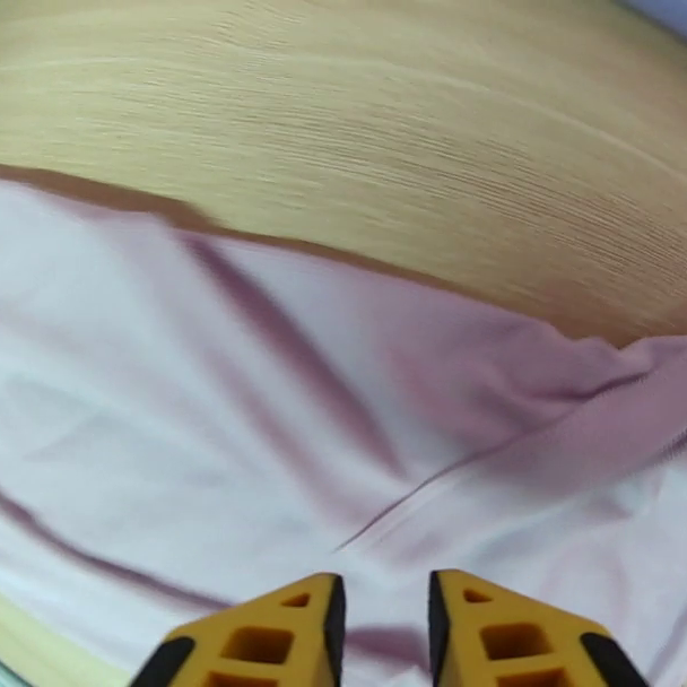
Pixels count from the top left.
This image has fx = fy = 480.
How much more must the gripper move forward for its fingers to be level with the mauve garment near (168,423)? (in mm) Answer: 70 millimetres.
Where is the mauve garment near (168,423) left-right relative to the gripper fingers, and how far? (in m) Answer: Left by 0.078 metres.
